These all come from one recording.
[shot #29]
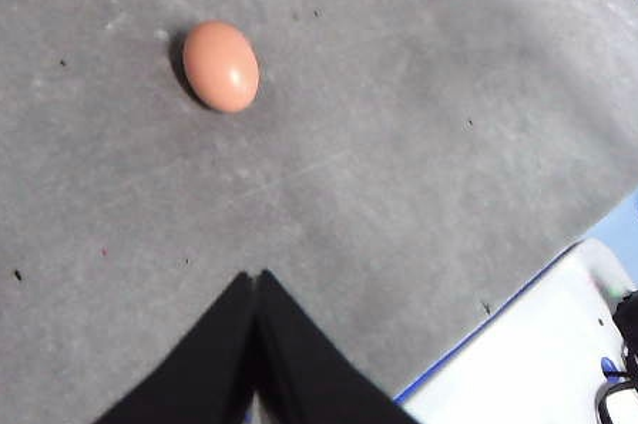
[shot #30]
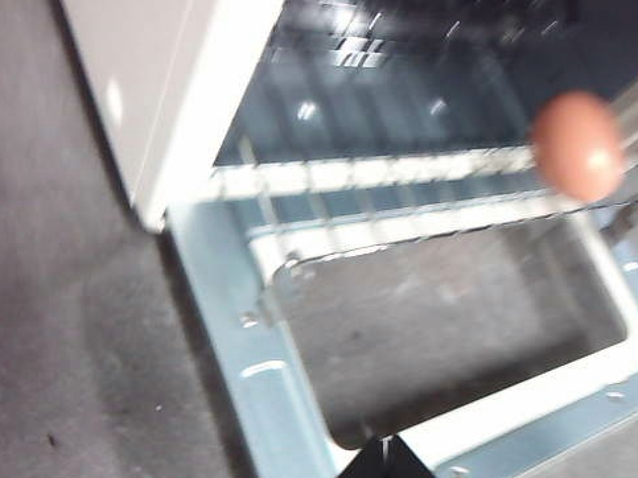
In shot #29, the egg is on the left.
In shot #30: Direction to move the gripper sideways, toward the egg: right.
